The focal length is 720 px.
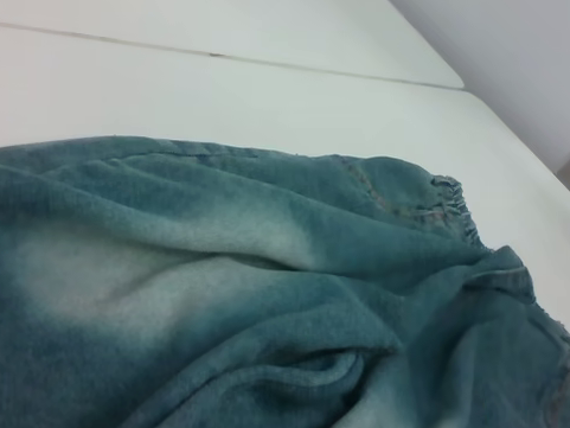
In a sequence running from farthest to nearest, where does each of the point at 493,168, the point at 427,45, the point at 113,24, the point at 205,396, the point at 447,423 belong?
the point at 427,45
the point at 493,168
the point at 113,24
the point at 447,423
the point at 205,396

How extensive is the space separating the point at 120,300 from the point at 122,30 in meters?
0.254

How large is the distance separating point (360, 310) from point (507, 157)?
1.634ft

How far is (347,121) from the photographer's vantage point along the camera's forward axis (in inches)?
24.70

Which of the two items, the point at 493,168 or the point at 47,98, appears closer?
the point at 47,98

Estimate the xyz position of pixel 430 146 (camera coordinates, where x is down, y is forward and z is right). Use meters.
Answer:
(-0.065, 0.704, 0.140)

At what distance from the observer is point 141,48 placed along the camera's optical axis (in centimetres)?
50.5

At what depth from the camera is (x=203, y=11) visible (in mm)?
611

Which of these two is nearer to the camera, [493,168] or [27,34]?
[27,34]

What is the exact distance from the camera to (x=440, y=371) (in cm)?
42.6

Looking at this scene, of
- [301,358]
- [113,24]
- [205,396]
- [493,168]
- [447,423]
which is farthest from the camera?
[493,168]

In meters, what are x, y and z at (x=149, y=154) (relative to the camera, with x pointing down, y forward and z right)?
(-0.033, 0.402, -0.076)

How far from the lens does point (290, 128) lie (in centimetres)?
55.5

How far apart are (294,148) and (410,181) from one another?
0.297ft

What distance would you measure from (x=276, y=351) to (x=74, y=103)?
19.3cm

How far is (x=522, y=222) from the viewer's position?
0.700m

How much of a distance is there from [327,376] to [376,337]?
49 mm

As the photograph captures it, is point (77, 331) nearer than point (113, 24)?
Yes

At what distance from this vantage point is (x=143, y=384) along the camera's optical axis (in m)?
0.300

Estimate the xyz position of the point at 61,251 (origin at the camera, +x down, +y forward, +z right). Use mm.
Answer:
(17, 324, -102)

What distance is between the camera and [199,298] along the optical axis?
34.5cm

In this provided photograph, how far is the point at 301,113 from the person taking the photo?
584mm

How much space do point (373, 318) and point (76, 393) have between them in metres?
0.165
